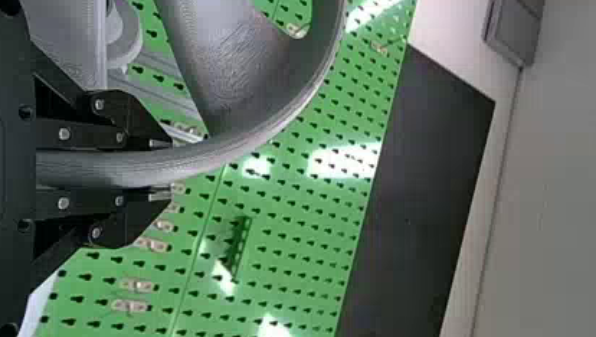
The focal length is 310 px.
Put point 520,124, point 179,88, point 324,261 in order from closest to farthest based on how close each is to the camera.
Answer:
point 179,88, point 324,261, point 520,124

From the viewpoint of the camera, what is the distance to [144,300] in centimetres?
74.9

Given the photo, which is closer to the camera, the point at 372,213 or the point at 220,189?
the point at 220,189

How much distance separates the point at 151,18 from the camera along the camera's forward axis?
0.770 meters

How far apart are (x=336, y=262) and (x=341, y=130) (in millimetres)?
427

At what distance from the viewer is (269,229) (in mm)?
897

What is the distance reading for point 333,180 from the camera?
99.3 centimetres

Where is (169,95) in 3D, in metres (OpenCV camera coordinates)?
(-0.165, -0.093, 0.397)

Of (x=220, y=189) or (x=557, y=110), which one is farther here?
(x=557, y=110)

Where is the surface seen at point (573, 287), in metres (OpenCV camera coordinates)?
(1.114, 0.480, 1.244)

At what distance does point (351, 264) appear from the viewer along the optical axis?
1015 mm

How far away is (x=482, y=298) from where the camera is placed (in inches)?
58.78

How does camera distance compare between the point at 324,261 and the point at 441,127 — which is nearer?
the point at 324,261

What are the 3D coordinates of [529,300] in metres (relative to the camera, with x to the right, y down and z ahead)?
(1.015, 0.579, 1.349)

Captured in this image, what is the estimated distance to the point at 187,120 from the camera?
802 mm

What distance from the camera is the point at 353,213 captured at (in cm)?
102.7

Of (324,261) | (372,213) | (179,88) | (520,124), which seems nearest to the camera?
(179,88)

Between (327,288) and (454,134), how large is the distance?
2.872 feet

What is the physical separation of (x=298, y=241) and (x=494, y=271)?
44.27 inches

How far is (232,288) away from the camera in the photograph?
2.776 feet

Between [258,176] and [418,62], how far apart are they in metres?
0.835

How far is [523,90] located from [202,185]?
1.666m

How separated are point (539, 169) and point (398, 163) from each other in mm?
781
